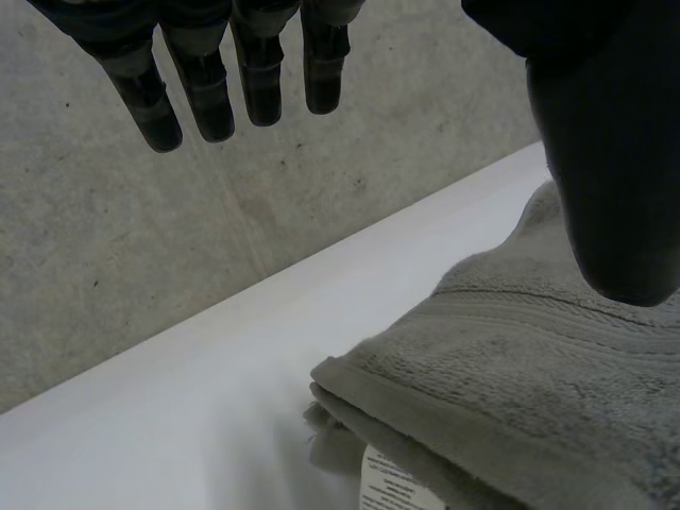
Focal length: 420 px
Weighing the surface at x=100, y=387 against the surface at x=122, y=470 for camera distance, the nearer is the surface at x=122, y=470.
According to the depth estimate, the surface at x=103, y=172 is 54.2 centimetres from the camera.
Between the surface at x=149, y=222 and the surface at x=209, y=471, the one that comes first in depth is the surface at x=209, y=471.
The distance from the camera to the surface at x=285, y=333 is 45.3 centimetres.
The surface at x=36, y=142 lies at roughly 50.8 centimetres from the camera.
